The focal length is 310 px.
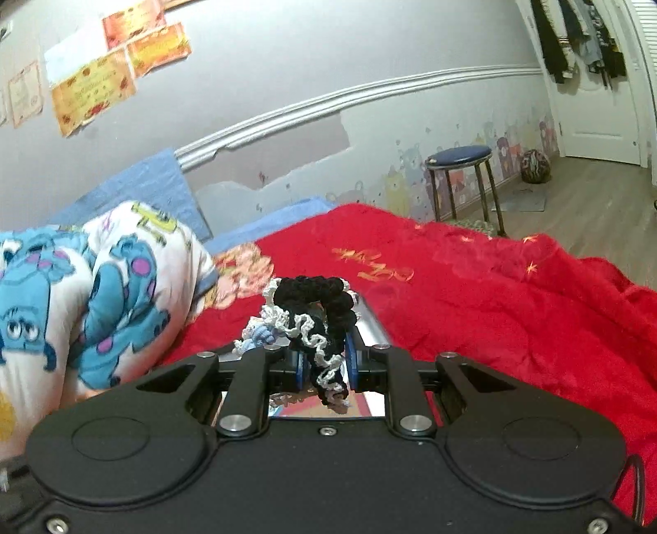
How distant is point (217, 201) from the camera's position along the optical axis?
1.160m

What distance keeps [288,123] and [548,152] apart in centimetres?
218.7

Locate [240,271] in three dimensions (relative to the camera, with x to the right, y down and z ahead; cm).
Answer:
(-19.6, 1.0, 66.8)

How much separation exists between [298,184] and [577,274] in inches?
45.32

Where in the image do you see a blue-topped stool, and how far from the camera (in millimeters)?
(460, 163), 1067 millimeters

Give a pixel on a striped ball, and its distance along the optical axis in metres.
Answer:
(535, 165), 1.644 metres

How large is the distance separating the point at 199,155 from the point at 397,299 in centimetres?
103.3

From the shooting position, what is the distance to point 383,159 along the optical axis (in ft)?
4.558

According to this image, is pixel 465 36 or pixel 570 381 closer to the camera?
pixel 570 381

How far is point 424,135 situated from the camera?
1.443 meters

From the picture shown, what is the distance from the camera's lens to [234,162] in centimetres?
114.4

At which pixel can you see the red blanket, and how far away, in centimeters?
(493, 304), 32.0 centimeters

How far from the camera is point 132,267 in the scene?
1.408ft

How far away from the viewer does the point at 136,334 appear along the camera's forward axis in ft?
1.351

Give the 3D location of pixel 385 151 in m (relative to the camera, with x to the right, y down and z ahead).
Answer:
(0.271, -0.548, 1.382)

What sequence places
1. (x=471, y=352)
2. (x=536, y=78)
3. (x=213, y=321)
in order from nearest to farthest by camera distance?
(x=471, y=352), (x=213, y=321), (x=536, y=78)

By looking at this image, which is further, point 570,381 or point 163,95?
point 163,95

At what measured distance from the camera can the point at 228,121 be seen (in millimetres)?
1085

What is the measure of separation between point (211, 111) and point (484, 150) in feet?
3.651

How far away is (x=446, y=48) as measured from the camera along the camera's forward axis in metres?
1.351
